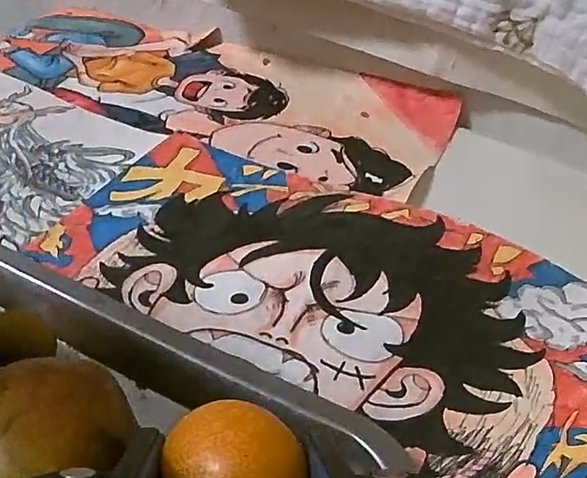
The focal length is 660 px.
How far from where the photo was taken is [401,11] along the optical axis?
0.42 m

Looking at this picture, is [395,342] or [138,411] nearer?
[138,411]

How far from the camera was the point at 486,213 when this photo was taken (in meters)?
0.37

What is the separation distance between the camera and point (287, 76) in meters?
0.49

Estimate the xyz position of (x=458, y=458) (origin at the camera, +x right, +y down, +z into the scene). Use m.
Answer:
(0.057, 0.074, 0.214)

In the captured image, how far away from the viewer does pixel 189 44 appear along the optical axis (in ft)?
1.70

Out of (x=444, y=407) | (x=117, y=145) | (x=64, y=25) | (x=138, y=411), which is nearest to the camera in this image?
(x=138, y=411)

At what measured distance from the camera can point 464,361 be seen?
0.26 meters

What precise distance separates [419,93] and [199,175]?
0.645 ft

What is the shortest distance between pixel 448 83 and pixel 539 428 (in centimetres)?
29.6

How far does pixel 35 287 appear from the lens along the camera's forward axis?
244 mm

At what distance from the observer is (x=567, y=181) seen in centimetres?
41.7

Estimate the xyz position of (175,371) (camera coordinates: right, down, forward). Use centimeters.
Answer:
(-4.1, 4.6, 22.5)

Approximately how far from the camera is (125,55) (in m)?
0.49

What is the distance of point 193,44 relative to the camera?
1.696ft

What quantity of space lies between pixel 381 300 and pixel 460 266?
0.168 feet

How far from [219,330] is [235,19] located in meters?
0.32

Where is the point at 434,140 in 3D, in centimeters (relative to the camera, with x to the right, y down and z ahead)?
(9.5, -6.6, 43.8)

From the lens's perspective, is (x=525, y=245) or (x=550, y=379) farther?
(x=525, y=245)

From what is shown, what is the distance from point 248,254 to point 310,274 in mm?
30

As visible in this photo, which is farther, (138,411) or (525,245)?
(525,245)

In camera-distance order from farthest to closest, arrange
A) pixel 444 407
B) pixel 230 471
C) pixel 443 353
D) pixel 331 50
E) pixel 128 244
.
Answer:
pixel 331 50
pixel 128 244
pixel 443 353
pixel 444 407
pixel 230 471

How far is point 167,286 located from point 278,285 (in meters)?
0.05
